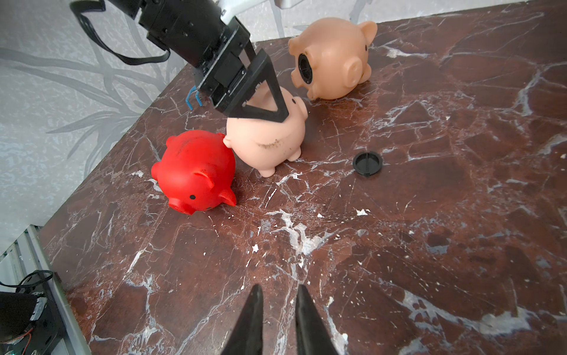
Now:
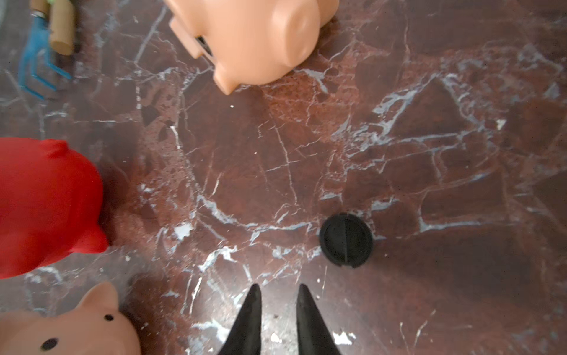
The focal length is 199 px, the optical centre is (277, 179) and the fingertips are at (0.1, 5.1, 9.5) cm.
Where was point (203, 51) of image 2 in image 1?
[304, 83]
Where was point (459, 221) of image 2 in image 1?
[428, 155]
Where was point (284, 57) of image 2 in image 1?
[346, 81]
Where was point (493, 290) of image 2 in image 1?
[446, 183]
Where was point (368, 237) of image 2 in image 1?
[380, 163]
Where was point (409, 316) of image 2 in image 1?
[401, 198]
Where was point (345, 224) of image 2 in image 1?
[368, 156]
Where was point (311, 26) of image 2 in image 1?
[358, 71]
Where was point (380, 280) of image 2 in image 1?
[386, 183]
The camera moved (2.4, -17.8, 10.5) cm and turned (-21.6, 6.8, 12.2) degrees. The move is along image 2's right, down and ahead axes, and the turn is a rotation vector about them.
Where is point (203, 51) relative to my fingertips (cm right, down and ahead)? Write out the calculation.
Same point in image 1: (304, 83)
Lens distortion: small, but non-square pixels can throw off triangulation
Depth by eye ≈ 16.3 cm
Right of the camera ≈ -6.0 cm
Down from the camera ≈ -9.7 cm
From the fingertips = (right, down, depth) − fingertips = (-6.0, -9.7, 16.3) − (0.1, 5.1, 9.5) = (-6.1, -14.8, 6.8) cm
Would the fingertips close on that exact spot? no
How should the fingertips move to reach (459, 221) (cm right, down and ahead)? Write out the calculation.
Same point in image 1: (428, 155)
Lens distortion: small
Corrected for the turn = (428, 155) rotated by (21.6, -6.8, -12.2) degrees = (396, 44)
Disparity in y = 44 − 221 = -177 px
Pixels from centre = 44 − 179 = -135 px
Depth = (focal length × move down − pixels from centre × move ahead) ÷ disparity = (199 × (-17.8) − (-135) × 10.5) ÷ (-177) = (-3542.2 − (-1417.5)) ÷ (-177) = -2124.7 ÷ (-177) = 12.0 cm
Right of the camera = (x − centre x) × depth ÷ focal length = (459 − 277) × 12.0 ÷ 199 = 11.0 cm
Down from the camera = (y − centre y) × depth ÷ focal length = (221 − 179) × 12.0 ÷ 199 = 2.5 cm
From the fingertips = (right, down, depth) − fingertips = (11.0, 2.5, 12.0) − (0.1, 5.1, 9.5) = (10.9, -2.6, 2.5) cm
Would the fingertips close on that exact spot? no
